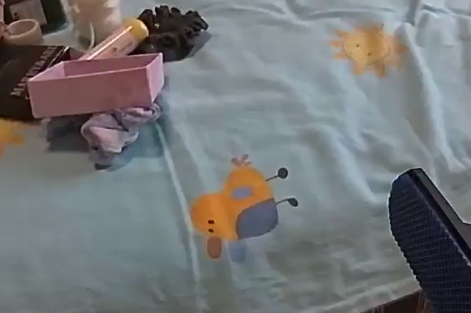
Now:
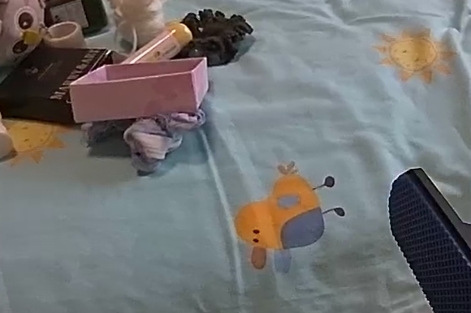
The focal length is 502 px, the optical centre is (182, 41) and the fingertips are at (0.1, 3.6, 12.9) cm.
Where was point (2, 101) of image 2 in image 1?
out of view
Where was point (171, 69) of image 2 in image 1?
[127, 64]
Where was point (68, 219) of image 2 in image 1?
[28, 213]
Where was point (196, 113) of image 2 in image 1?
[151, 107]
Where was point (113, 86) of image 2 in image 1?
[70, 82]
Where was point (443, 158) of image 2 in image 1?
[395, 149]
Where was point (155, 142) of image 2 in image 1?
[112, 136]
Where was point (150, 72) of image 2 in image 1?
[106, 68]
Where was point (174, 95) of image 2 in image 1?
[129, 90]
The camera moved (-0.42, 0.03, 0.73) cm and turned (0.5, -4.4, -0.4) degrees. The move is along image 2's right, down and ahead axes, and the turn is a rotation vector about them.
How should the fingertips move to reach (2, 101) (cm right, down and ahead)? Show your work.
Match in image 1: out of view, so can't triangulate
Depth ≈ 34.8 cm
Right of the camera ≈ -13.1 cm
Down from the camera ≈ 4.4 cm
Offset = (right, down, depth) - fingertips = (-13.1, 4.4, 34.8) - (0.1, 3.6, 12.9) = (-13.2, 0.8, 21.9) cm
Between the fingers? no
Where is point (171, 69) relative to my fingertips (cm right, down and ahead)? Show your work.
Match in image 1: (127, 64)
Lens distortion: small
Without the rotation = (127, 64) rotated by (-0.5, 4.4, 0.4) degrees = (166, 68)
Parallax in x = 166 - 171 = -5 px, too small to triangulate
Depth ≈ 33.7 cm
Right of the camera = (x - centre x) * depth / focal length = (171 - 182) * 33.7 / 502 = -0.7 cm
Down from the camera = (y - centre y) * depth / focal length = (69 - 41) * 33.7 / 502 = 1.9 cm
Offset = (right, down, depth) - fingertips = (-0.7, 1.9, 33.7) - (0.1, 3.6, 12.9) = (-0.8, -1.7, 20.8) cm
Between the fingers? no
